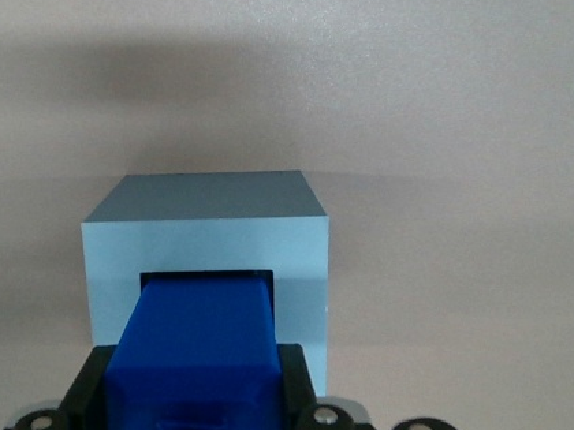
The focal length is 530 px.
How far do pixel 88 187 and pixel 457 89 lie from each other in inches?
7.52

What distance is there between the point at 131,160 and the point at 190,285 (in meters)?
0.096

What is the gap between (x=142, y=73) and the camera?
0.246m

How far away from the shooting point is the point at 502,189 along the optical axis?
11.10 inches

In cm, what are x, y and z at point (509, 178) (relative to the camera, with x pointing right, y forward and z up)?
(11.3, 28.0, 1.9)

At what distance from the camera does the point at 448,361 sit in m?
0.308

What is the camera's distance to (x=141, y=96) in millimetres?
249

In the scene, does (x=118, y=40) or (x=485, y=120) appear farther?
(x=485, y=120)

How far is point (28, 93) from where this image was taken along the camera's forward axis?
0.243m

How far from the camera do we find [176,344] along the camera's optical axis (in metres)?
0.151

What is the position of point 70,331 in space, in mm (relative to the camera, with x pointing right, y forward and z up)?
(-118, 281, -63)

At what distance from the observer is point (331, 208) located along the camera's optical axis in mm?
275

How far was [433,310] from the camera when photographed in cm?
29.8

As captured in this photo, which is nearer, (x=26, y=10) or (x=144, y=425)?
(x=144, y=425)

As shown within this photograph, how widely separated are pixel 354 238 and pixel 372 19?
0.361 feet

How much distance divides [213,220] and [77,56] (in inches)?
4.69

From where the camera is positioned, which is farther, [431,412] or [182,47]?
[431,412]

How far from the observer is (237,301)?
0.181 meters

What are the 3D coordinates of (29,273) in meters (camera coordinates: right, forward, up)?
(-0.137, 0.269, -0.031)

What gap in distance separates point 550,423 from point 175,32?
302 millimetres

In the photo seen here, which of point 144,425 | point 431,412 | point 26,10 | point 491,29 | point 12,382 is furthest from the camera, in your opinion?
point 431,412

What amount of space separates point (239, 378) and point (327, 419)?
38 millimetres

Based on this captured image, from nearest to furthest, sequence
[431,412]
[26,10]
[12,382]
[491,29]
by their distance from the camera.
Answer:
[26,10]
[491,29]
[12,382]
[431,412]
